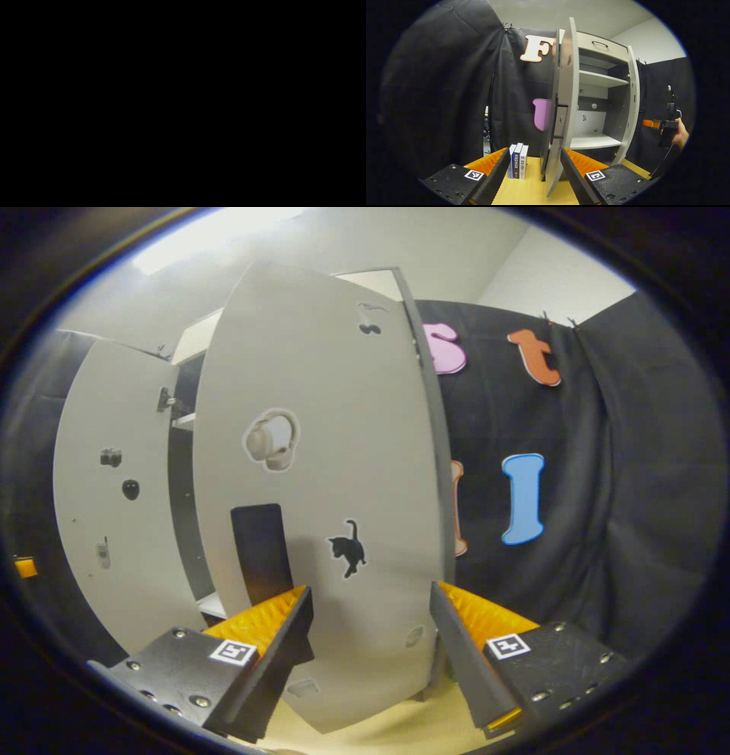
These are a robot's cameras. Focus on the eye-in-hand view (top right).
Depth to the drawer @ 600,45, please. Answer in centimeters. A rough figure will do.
50 cm
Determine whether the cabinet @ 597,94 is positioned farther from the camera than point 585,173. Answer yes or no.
yes
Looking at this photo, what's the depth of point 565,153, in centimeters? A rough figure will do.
13 cm
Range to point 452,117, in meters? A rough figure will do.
0.37 m
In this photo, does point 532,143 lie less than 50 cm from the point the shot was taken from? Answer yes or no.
no
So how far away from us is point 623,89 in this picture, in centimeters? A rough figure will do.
60 cm
